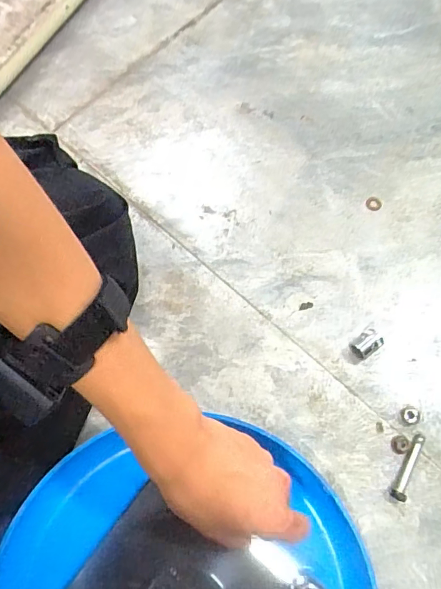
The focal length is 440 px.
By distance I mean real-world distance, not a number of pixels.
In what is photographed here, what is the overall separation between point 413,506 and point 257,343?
194 mm

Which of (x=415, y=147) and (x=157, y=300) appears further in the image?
(x=415, y=147)

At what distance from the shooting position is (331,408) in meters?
0.41

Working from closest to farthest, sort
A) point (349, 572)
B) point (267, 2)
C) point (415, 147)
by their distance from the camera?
point (349, 572) < point (415, 147) < point (267, 2)

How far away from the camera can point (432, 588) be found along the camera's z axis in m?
0.36

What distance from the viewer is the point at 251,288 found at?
44.4cm

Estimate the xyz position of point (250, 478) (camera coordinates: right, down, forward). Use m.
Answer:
(0.020, 0.122, 0.290)

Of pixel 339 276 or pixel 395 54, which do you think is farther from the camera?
pixel 395 54

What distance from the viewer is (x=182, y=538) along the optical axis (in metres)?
0.34

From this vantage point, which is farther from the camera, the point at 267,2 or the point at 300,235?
the point at 267,2

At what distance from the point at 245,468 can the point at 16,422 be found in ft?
0.57

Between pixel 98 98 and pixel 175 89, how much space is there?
9.3cm

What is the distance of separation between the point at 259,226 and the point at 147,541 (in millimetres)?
313

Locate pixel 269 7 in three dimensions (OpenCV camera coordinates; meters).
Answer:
(0.063, -0.368, 0.574)

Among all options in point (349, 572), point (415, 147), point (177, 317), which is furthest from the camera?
point (415, 147)

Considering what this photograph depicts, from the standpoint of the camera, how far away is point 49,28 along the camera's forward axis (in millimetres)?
552

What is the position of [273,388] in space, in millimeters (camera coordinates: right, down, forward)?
(49, 88, 411)

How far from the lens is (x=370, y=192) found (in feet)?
1.59

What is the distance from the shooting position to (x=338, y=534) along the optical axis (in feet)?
1.17

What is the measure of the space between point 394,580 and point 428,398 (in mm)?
155

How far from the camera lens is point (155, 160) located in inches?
19.70

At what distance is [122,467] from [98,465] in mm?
20

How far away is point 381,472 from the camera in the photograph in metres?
0.39
